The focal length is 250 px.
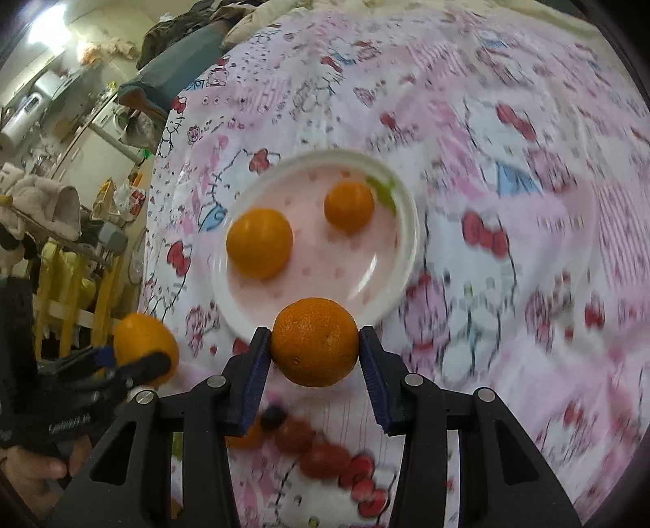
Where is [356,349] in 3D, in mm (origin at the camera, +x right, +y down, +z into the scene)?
(20, 37, 114)

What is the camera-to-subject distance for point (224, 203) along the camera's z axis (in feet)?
0.950

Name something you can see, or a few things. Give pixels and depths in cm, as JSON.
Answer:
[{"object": "mandarin", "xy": [314, 342], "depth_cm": 10.9}, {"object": "dark grape", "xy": [272, 418], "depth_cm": 17.5}]

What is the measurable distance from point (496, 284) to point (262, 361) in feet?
0.537

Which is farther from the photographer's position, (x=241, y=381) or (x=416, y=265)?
(x=416, y=265)

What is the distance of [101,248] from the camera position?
1468 millimetres

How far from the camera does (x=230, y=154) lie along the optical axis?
1.040 ft

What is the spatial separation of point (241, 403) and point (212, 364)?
0.589 feet

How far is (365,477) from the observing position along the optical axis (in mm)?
132

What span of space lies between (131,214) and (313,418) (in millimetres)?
1997

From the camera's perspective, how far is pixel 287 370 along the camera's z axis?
11.1 centimetres

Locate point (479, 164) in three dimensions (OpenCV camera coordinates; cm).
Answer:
(15.1, -9.7, 17.9)

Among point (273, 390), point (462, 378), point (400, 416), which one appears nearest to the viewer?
point (400, 416)

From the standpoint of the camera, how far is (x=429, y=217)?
182mm

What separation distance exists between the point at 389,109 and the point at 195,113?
0.352m

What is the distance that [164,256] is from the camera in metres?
0.279

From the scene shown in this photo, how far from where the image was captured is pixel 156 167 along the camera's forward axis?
1.232 feet

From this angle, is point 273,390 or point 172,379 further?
point 172,379
